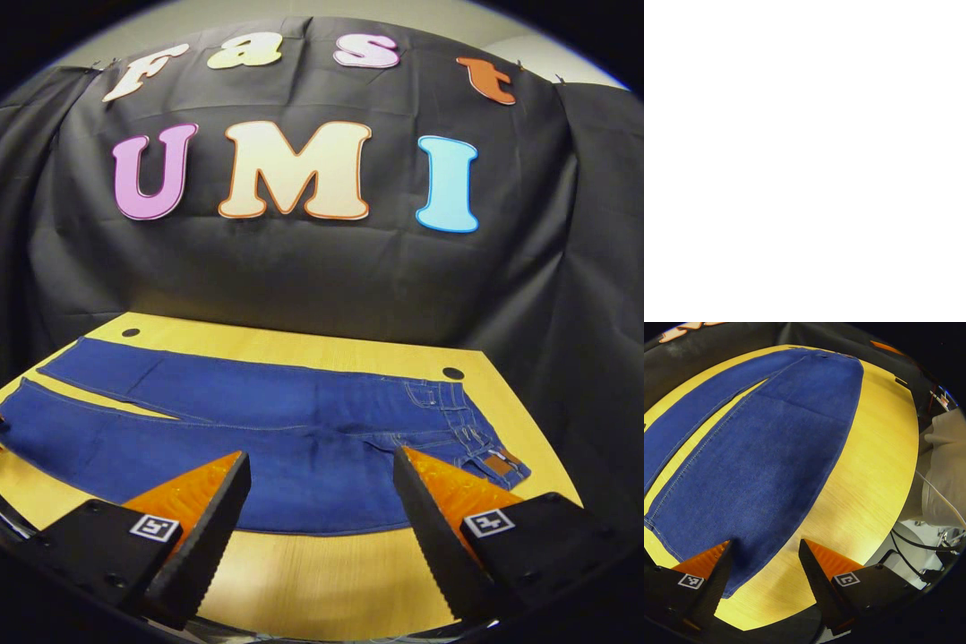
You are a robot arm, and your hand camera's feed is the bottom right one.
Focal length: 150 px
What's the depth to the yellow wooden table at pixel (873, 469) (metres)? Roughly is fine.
0.19 m
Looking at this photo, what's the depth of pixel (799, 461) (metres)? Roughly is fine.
0.18 m
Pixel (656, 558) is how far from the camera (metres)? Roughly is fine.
0.11 m
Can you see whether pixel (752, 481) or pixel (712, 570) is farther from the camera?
Pixel (752, 481)
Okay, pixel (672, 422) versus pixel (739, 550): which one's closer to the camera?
Pixel (739, 550)
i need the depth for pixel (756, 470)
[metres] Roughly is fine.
0.17 m
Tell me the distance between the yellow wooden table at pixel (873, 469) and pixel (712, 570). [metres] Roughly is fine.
0.22 m
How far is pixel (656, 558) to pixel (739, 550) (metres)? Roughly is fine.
0.18 m
